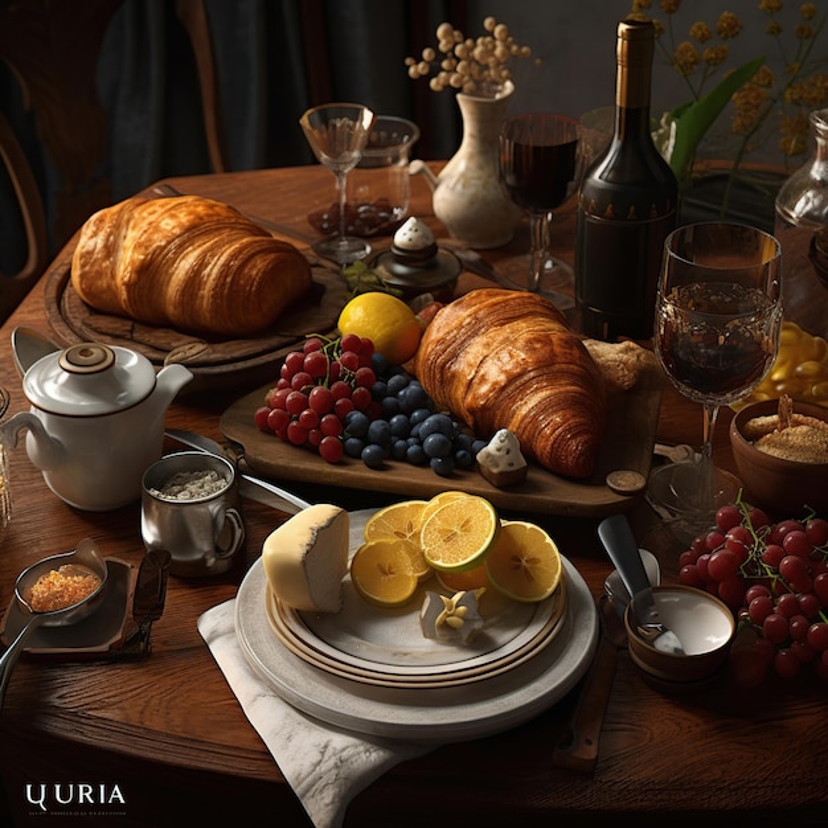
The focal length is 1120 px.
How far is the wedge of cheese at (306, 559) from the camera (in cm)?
109.1
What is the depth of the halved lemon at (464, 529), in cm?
112.8
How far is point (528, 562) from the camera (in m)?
1.125
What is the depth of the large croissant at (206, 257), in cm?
167.7
